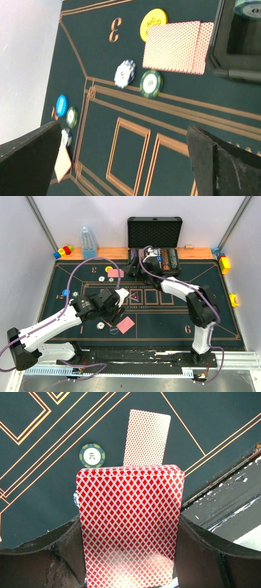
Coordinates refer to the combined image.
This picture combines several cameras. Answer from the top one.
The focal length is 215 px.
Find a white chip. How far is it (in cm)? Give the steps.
Location: (124, 73)
Edge pixels: (122, 87), (127, 60)
Size in pixels = sqrt((127 - 122)^2 + (87 - 60)^2) = 27 px
Real size: about 4.8 cm
Depth = focal length * real size / size in pixels = 215 * 4.8 / 27 = 38.2 cm
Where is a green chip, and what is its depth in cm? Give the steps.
Location: (151, 83)
Edge pixels: (149, 97), (153, 71)
Size in pixels = sqrt((153 - 149)^2 + (97 - 71)^2) = 26 px
Real size: about 3.9 cm
Depth = focal length * real size / size in pixels = 215 * 3.9 / 26 = 32.2 cm
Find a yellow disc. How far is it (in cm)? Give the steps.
Location: (154, 21)
Edge pixels: (139, 33), (165, 11)
Size in pixels = sqrt((165 - 139)^2 + (33 - 11)^2) = 34 px
Real size: about 5.2 cm
Depth = focal length * real size / size in pixels = 215 * 5.2 / 34 = 32.9 cm
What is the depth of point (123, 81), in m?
0.357
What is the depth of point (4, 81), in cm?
57.4
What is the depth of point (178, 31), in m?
0.290
